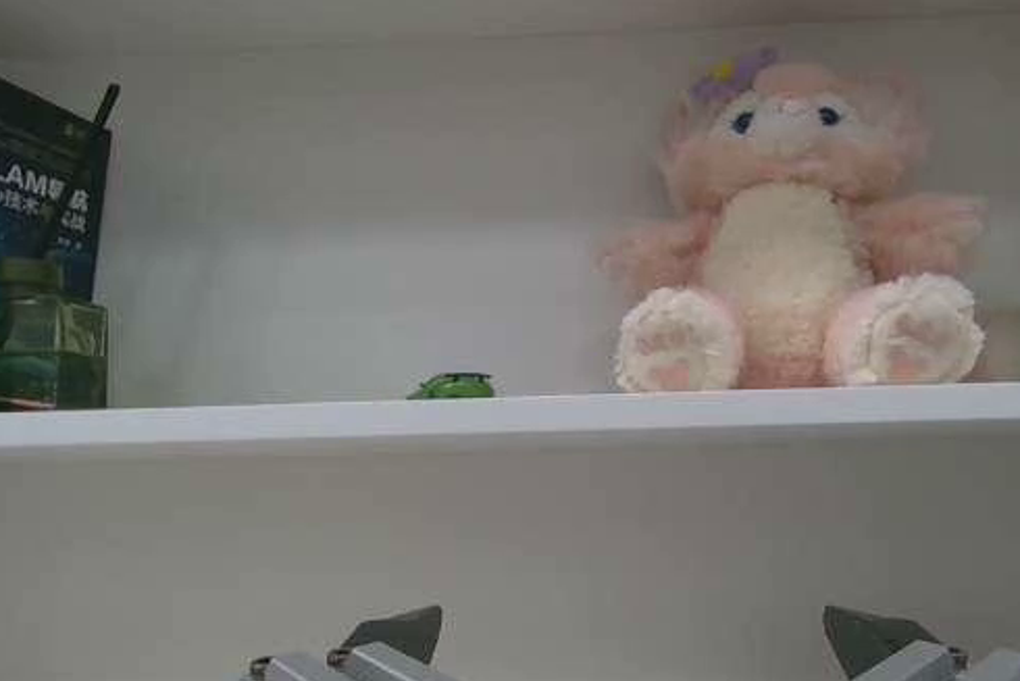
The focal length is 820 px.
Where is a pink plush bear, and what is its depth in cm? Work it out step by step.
Pixel: (789, 278)
Endpoints: (635, 231), (982, 219)
Span in the image = sqrt((982 - 635)^2 + (231 - 219)^2) = 347 px
Actual span ≈ 22.1 cm
Depth = focal length * actual span / span in the image = 820 * 22.1 / 347 = 52.2 cm
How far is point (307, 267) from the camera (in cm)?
67.1
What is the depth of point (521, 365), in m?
0.658
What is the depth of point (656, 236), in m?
0.556
